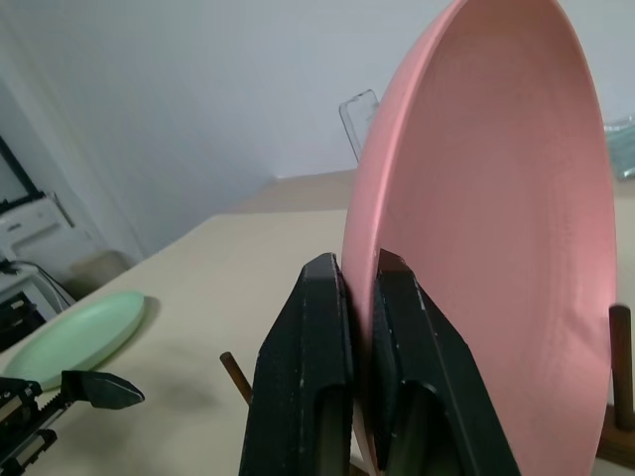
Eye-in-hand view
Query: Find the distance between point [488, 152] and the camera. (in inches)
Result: 6.1 in
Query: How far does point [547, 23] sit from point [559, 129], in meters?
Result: 0.054 m
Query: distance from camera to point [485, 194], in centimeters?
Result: 15.5 cm
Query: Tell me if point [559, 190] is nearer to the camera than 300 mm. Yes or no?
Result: yes
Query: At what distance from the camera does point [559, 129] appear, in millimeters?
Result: 178 mm
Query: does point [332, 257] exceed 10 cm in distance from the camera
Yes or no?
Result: no
